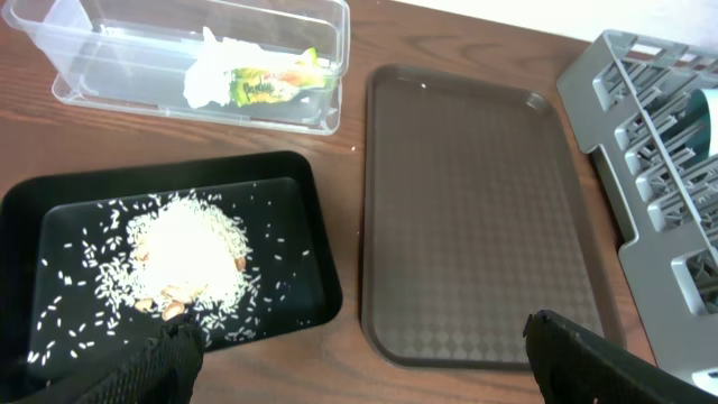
The point at [49, 86] or the point at [40, 384], farther from camera?
Options: the point at [49, 86] | the point at [40, 384]
the point at [49, 86]
The point at [126, 172] or the point at [361, 220], farther from camera?
Options: the point at [126, 172] | the point at [361, 220]
the point at [361, 220]
The point at [25, 340] or the point at [100, 72], farther from camera?
Options: the point at [100, 72] | the point at [25, 340]
the point at [100, 72]
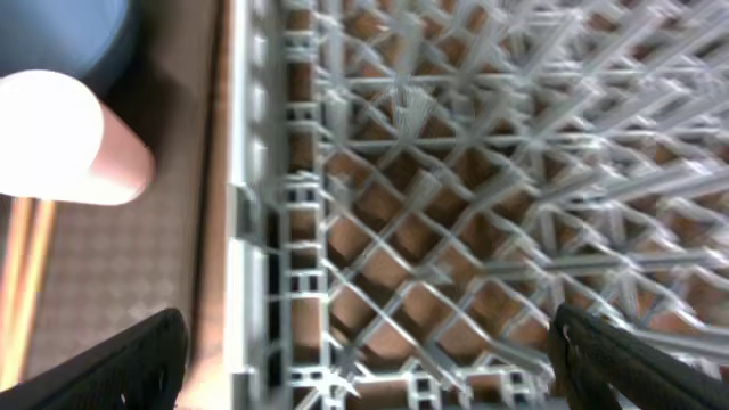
The point at [220, 262] or the point at [261, 128], farther from camera?
Options: the point at [261, 128] | the point at [220, 262]
the point at [220, 262]
The point at [422, 375] or the point at [589, 32], farther from camera?
Options: the point at [589, 32] | the point at [422, 375]
the point at [589, 32]
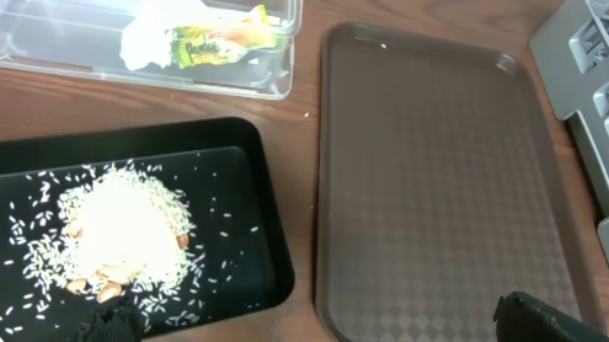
The point at [201, 321] or the point at [484, 305], farther from camera?
Options: the point at [484, 305] | the point at [201, 321]
the point at [484, 305]
The point at [350, 161] or the point at [12, 309], farther from camera?
Options: the point at [350, 161] | the point at [12, 309]
the point at [350, 161]
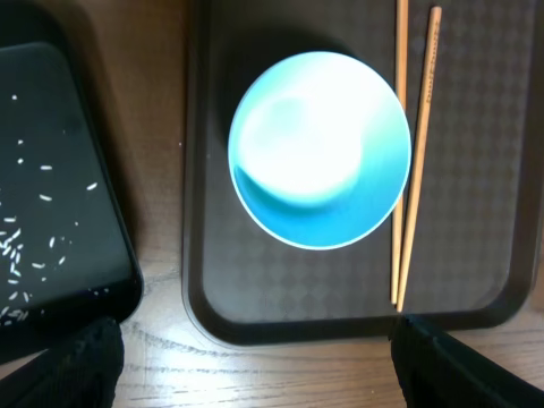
The point at [542, 367] or the point at [98, 358], farther from camera?
Options: the point at [98, 358] | the point at [542, 367]
the point at [542, 367]
